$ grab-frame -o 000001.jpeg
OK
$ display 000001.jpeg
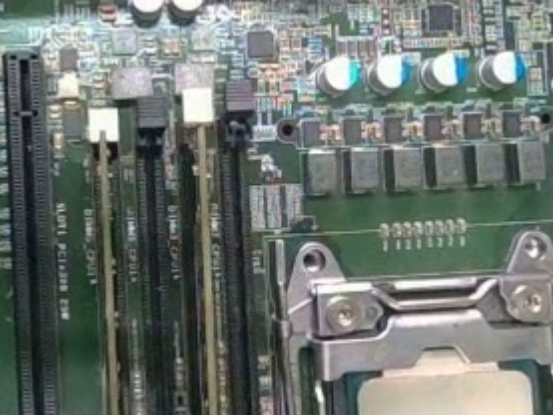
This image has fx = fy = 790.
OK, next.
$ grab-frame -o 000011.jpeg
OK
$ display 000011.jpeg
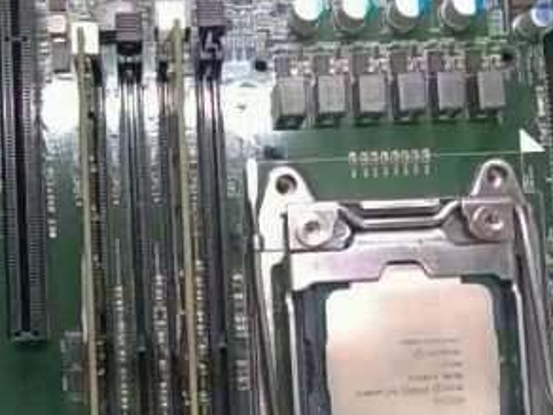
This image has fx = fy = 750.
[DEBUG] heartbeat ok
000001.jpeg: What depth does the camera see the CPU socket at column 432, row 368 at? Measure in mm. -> 199
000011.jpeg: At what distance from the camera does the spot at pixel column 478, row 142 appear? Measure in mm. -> 211
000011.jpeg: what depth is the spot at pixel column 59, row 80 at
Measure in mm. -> 194
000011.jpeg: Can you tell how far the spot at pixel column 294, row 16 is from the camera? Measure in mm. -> 202
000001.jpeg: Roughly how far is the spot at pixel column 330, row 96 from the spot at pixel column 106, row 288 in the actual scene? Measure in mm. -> 72
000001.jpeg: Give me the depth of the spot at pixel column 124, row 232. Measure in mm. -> 188
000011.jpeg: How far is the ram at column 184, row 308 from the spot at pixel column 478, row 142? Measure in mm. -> 89
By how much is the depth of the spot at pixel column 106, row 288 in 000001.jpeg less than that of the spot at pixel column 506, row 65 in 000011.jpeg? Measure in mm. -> 33
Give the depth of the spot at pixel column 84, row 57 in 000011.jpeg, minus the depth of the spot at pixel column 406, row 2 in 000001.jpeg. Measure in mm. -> -27
